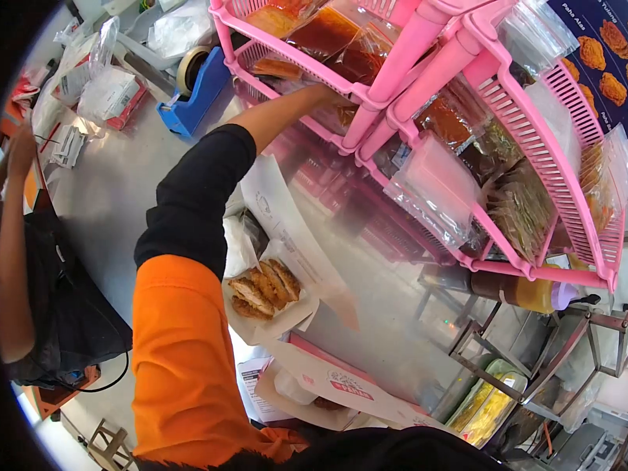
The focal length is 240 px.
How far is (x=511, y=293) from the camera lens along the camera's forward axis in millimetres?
297

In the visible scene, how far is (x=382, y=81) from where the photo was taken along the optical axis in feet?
0.58

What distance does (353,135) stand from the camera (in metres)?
0.30

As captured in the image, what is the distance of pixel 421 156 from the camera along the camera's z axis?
0.676 feet

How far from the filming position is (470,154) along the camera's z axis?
259 mm

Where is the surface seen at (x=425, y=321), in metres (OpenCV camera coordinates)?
(0.716, 0.571, 1.391)

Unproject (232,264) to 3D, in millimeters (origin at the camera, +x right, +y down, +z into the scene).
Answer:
(-119, 42, 337)

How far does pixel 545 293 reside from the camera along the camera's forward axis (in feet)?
0.74

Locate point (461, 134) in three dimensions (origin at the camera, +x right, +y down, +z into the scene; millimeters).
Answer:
(186, -133, 249)

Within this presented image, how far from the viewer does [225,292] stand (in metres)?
0.38

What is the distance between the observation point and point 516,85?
0.286ft

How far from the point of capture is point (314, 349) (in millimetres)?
360
